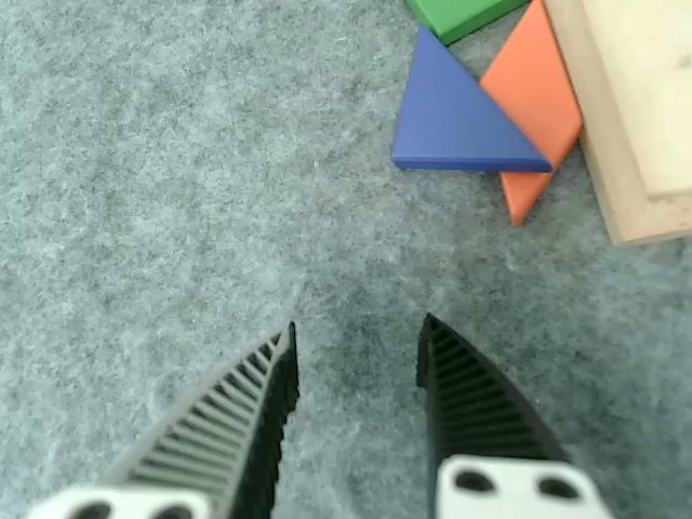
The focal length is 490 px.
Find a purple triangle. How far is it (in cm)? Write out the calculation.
Location: (460, 125)
Edge pixels: (407, 168), (488, 94)
Span in the image = √((488 - 407)² + (168 - 94)²) = 110 px
Actual span ≈ 3.3 cm
Depth = focal length · actual span / span in the image = 490 · 3.3 / 110 = 14.7 cm
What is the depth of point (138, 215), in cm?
16.9
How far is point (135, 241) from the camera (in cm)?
16.7
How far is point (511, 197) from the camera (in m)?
0.147
